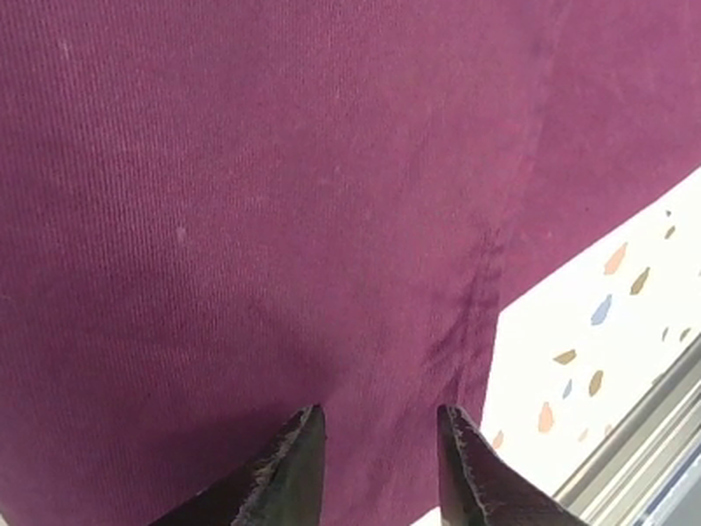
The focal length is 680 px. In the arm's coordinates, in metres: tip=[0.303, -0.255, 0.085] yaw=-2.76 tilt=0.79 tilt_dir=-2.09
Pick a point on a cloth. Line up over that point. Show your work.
Cloth: pixel (221, 154)
Where the gripper would land: (348, 389)
Offset right in the picture ≈ -0.027 m
Offset up in the picture ≈ 0.057 m
Picture right, in the arm's axes = (cos(yaw), sin(yaw)) = (cos(-2.76), sin(-2.76)) = (-0.928, -0.372)
Picture up, in the arm's axes = (-sin(yaw), cos(yaw)) = (0.372, -0.928)
Move = offset right * picture right + offset up * picture up = -0.027 * (-0.928, -0.372) + 0.057 * (0.372, -0.928) = (0.046, -0.043) m
New position = tip + move = (0.303, -0.255) + (0.046, -0.043) = (0.349, -0.298) m
Distance to move = sqrt(0.046^2 + (-0.043)^2) = 0.063 m
Lined up before moving (within 0.02 m)? 0.063 >= 0.02, so no
